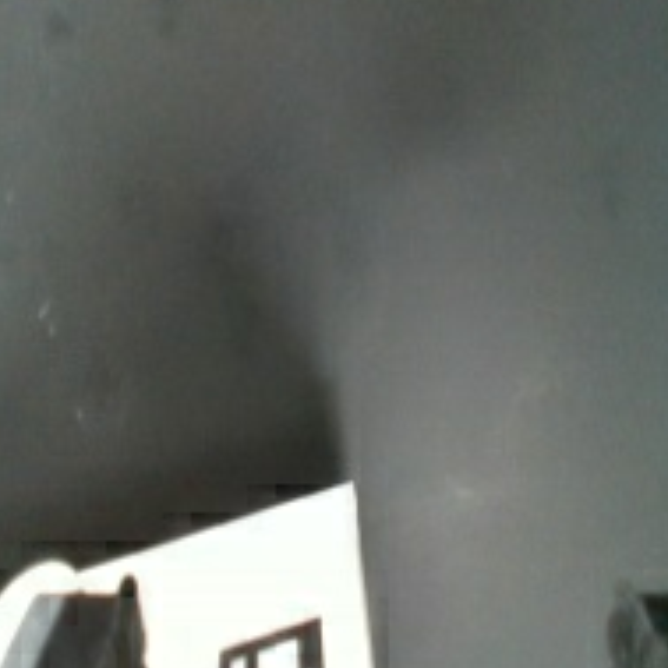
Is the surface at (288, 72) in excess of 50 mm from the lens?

yes

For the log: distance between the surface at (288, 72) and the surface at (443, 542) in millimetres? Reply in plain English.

Roughly 78 mm.

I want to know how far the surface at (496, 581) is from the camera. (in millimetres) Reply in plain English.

Around 151 mm.

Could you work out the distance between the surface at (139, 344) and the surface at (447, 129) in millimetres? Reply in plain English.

Somewhere around 75 mm.

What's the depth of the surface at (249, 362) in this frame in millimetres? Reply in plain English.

Estimated at 132 mm.

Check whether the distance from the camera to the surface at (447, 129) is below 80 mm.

no

